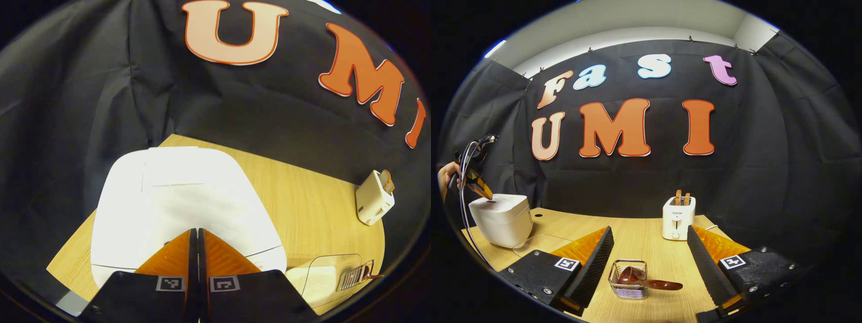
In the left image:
Point (298, 231) appears at a camera distance of 38.3 cm.
From where the picture was taken, point (86, 91) is about 38.0 cm away.
The Euclidean distance from point (208, 95) to point (164, 251) measures 53.5 cm.
Point (213, 80) sits 45.9 cm from the camera.
